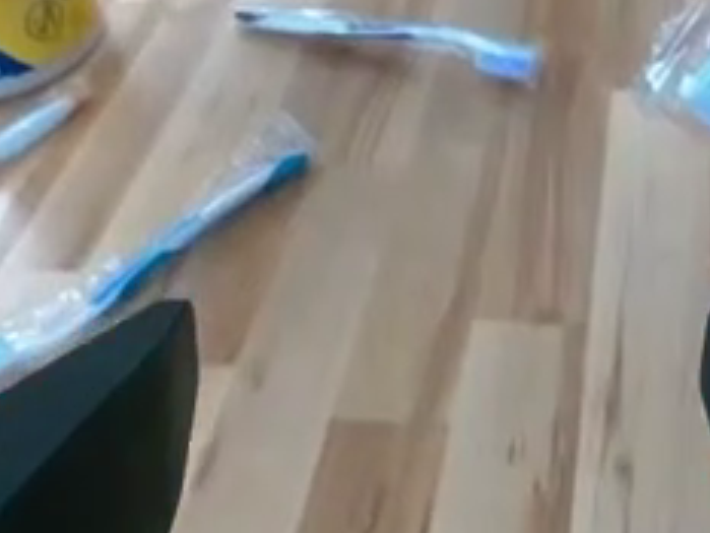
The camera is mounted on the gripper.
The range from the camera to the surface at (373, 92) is 0.496 m.
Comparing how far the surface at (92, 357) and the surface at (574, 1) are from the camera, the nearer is the surface at (92, 357).
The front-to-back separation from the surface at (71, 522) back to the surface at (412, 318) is 0.313 m.
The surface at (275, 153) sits 0.469 m from the camera.
